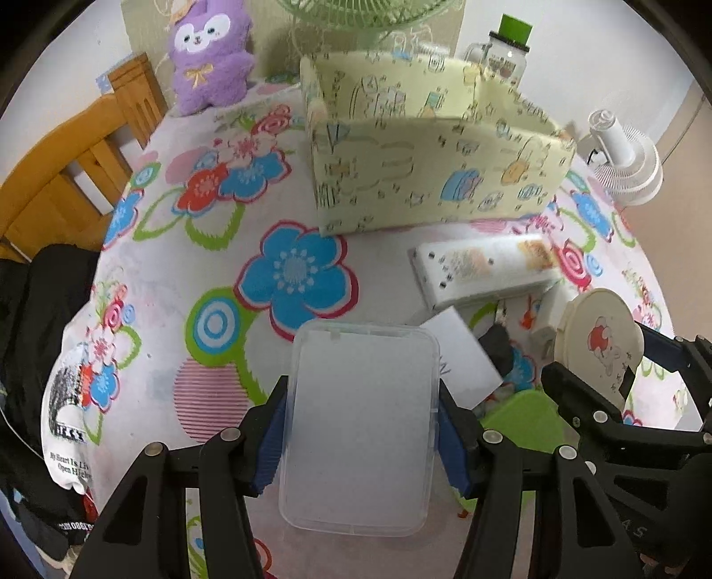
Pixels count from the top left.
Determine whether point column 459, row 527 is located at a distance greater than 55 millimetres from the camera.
Yep

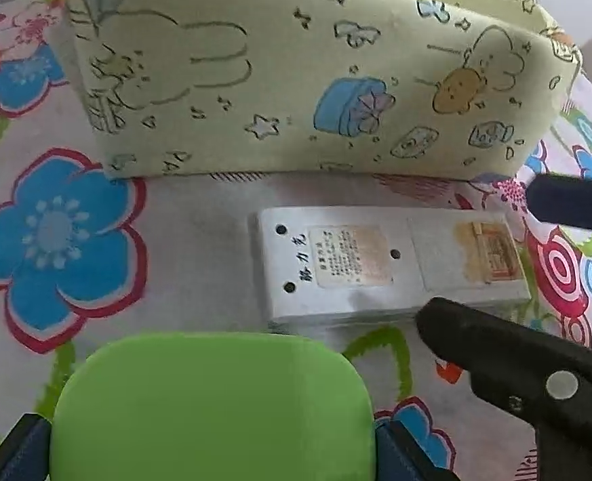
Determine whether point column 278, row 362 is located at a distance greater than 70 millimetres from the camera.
Yep

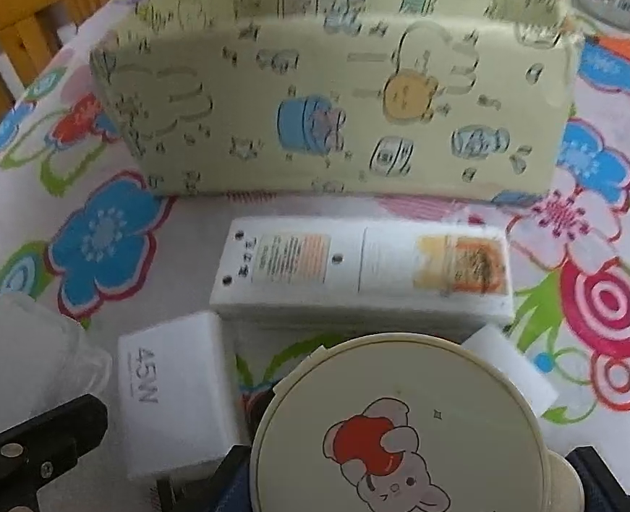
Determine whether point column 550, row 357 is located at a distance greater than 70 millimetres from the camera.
Yep

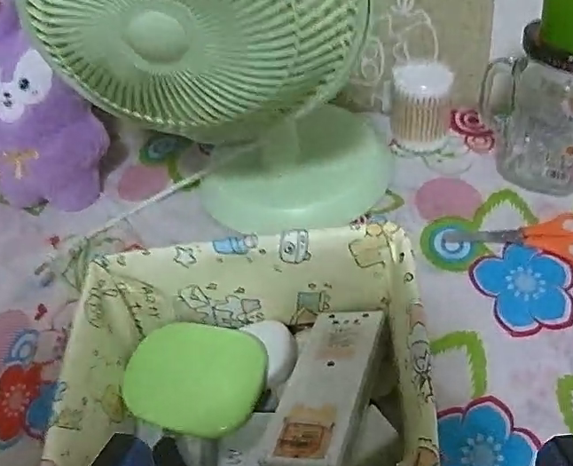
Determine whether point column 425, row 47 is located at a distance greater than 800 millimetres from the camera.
Nope

